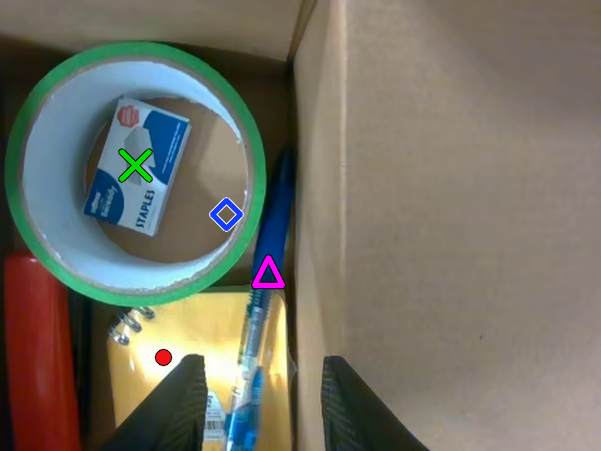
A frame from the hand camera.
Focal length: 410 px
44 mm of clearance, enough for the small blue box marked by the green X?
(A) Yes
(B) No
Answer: (A) Yes
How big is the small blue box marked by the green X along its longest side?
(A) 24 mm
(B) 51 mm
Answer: (B) 51 mm
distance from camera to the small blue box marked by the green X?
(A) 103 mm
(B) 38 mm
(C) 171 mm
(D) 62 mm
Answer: (C) 171 mm
